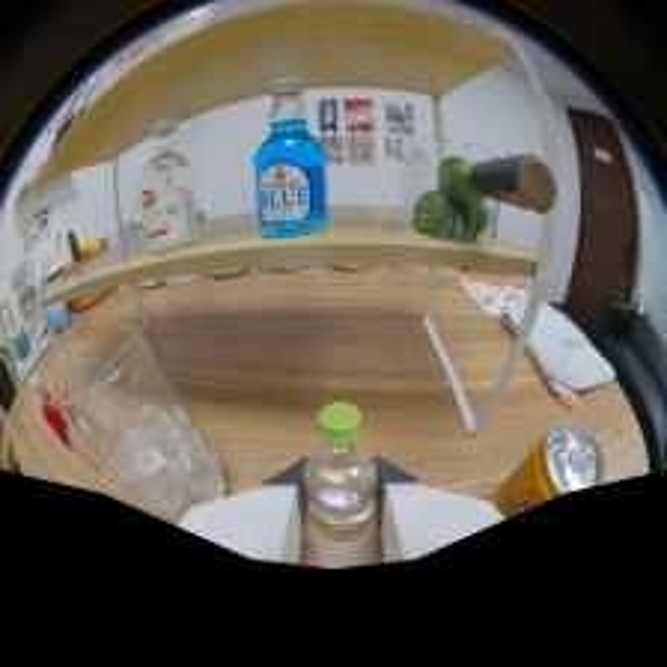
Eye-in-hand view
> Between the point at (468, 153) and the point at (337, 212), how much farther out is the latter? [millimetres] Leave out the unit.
126
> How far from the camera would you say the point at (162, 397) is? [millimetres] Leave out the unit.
98
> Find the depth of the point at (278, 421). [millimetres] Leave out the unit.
223
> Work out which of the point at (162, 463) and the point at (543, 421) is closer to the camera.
point at (162, 463)
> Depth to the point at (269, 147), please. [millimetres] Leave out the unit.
103
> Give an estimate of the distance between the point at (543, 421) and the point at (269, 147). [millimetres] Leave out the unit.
323
